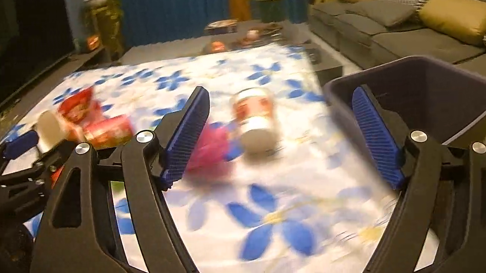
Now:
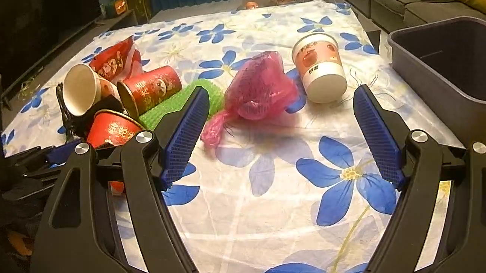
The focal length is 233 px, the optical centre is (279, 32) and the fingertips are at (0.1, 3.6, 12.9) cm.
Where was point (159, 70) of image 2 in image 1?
[114, 119]
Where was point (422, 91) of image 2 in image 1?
[358, 137]
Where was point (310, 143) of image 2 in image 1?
[242, 189]
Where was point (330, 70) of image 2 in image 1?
[259, 124]
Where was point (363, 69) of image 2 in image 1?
[300, 118]
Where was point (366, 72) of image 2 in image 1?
[303, 121]
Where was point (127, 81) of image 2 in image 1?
[88, 128]
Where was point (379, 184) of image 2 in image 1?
[300, 228]
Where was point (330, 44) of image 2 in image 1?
[263, 98]
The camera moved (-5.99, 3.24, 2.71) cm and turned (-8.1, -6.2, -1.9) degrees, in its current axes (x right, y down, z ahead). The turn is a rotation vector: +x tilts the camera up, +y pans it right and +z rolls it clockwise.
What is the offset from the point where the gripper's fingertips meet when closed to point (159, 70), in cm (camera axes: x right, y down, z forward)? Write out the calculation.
Match in image 1: (114, 119)
Lens distortion: too large to triangulate
Depth by eye ≈ 29.7 cm
Right of the camera ≈ -17.2 cm
Down from the camera ≈ 5.5 cm
Offset = (right, down, depth) − fingertips = (-17.2, 5.5, 29.7) − (0.1, 3.6, 12.9) = (-17.3, 1.9, 16.8) cm
Between the fingers? no
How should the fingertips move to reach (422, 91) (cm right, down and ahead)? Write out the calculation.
Match in image 1: (358, 137)
Lens distortion: too large to triangulate
Depth by eye ≈ 25.5 cm
Right of the camera ≈ 18.6 cm
Down from the camera ≈ 7.7 cm
Offset = (right, down, depth) − fingertips = (18.6, 7.7, 25.5) − (0.1, 3.6, 12.9) = (18.5, 4.1, 12.6) cm
Between the fingers? no
